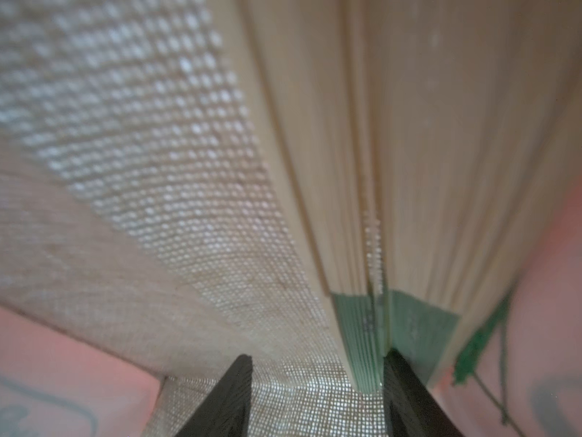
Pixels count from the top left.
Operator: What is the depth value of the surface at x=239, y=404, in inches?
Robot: 3.1
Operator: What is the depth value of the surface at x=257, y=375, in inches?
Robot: 11.1
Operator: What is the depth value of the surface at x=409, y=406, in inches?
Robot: 2.7
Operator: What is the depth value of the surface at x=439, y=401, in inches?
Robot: 8.9
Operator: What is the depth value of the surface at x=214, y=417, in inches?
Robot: 2.5
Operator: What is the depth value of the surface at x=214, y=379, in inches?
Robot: 12.4
